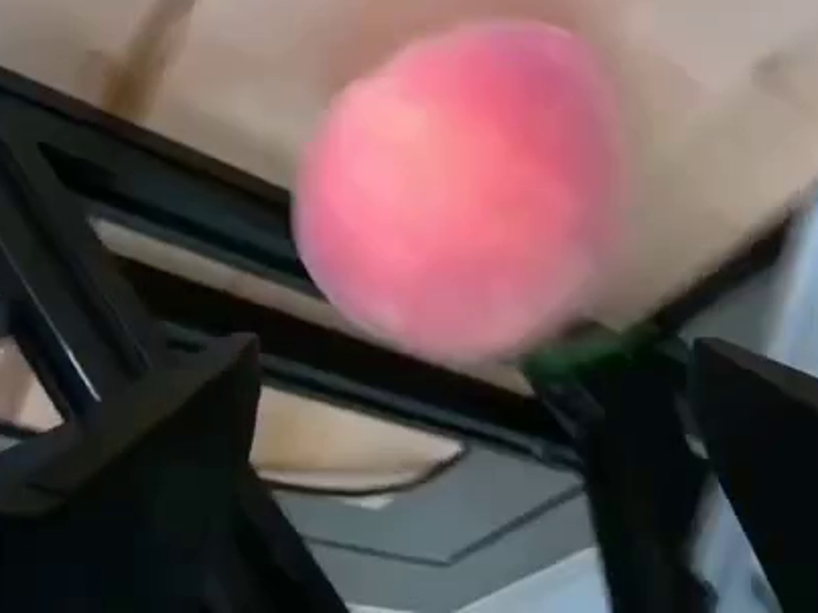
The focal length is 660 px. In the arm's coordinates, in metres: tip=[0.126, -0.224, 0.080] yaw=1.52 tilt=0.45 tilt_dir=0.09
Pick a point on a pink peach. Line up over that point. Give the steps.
Pink peach: at (457, 187)
Going straight down, the gripper lands at: (468, 223)
Gap right in the picture ≈ -0.001 m
Gap up in the picture ≈ 0.005 m
Picture right, in the arm's axes = (cos(yaw), sin(yaw)) = (cos(1.52), sin(1.52)) = (0.051, 0.999)
Picture up, in the arm's axes = (-sin(yaw), cos(yaw)) = (-0.999, 0.051)
Move = gap right * picture right + gap up * picture up = -0.001 * (0.051, 0.999) + 0.005 * (-0.999, 0.051) = (-0.005, -0.001) m
Target = tip + move = (0.126, -0.224) + (-0.005, -0.001) = (0.121, -0.225) m
Distance to move = sqrt((-0.005)^2 + (-0.001)^2) = 0.005 m
Already lined up (within 0.02 m)? 0.005 < 0.02, so yes
